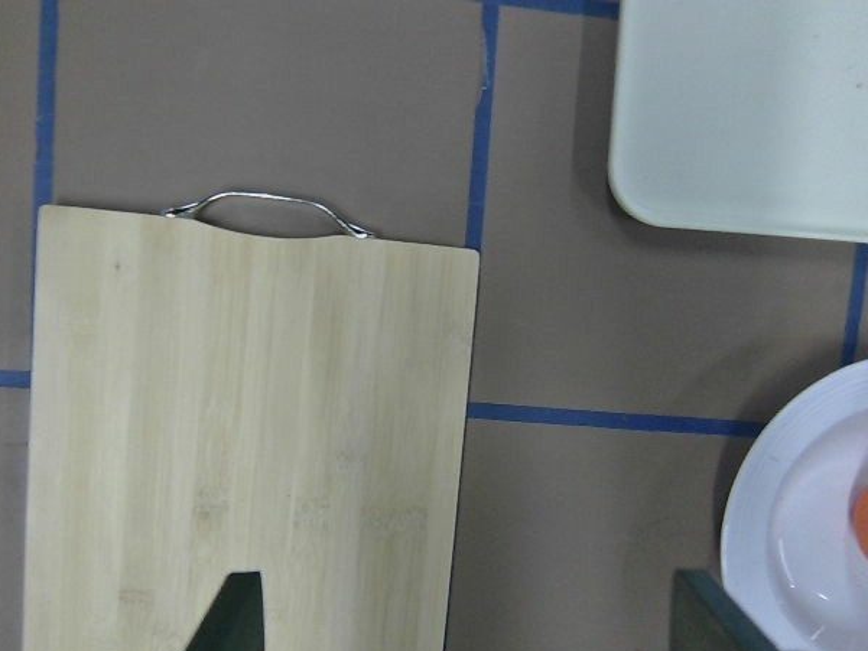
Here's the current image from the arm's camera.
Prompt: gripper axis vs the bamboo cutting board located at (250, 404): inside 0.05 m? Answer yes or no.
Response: No

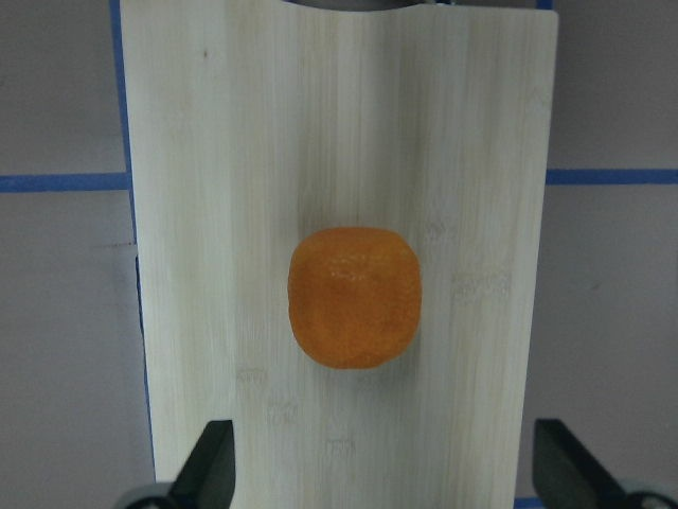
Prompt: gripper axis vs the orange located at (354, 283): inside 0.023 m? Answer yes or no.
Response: No

